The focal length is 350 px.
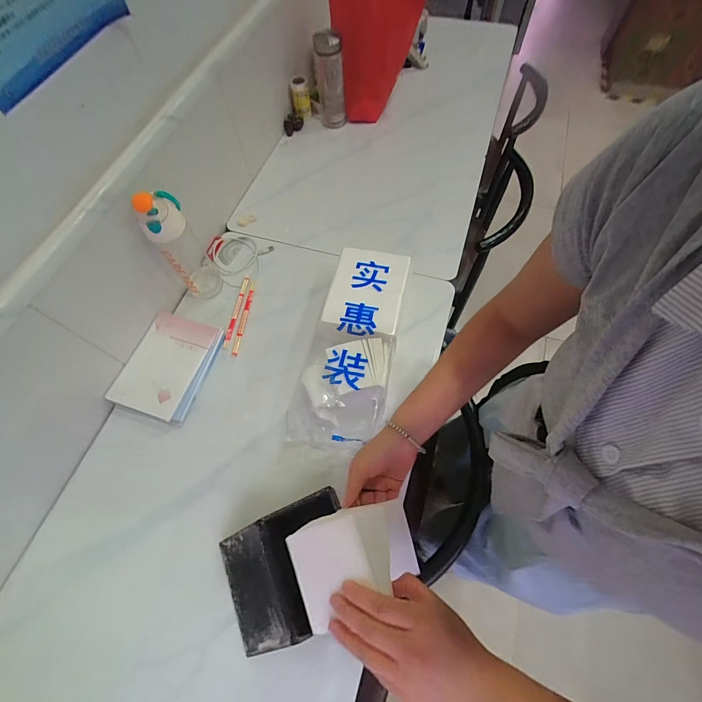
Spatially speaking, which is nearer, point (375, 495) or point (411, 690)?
point (411, 690)

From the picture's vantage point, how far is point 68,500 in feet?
2.067

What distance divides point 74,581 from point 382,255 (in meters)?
0.788

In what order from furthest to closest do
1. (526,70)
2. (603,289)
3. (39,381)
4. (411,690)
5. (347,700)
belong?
(526,70), (39,381), (347,700), (411,690), (603,289)

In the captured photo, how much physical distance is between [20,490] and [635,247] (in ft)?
2.941

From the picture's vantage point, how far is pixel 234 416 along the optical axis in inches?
26.38

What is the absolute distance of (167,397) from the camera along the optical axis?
0.664 metres

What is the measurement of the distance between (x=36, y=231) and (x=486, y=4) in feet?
6.123

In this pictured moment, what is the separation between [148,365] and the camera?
2.281 feet

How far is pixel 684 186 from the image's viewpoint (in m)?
0.190

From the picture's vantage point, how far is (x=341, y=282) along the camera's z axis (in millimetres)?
691

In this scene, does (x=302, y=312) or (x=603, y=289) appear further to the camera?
(x=302, y=312)

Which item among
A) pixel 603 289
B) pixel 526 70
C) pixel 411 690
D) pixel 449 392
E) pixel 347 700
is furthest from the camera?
pixel 526 70

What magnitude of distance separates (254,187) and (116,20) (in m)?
0.419

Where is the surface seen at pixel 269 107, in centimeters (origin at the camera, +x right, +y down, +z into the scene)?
(-21.3, -63.7, 90.5)

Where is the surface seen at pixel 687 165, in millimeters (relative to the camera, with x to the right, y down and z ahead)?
(181, -99, 186)

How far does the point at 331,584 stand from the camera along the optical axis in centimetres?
34.1

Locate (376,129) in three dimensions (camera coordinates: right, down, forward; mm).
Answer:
(76, -664, 1038)

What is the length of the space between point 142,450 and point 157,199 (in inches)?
18.04

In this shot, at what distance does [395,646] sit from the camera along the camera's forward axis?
0.289 meters

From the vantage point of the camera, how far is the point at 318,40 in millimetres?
866

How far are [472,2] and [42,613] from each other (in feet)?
7.207
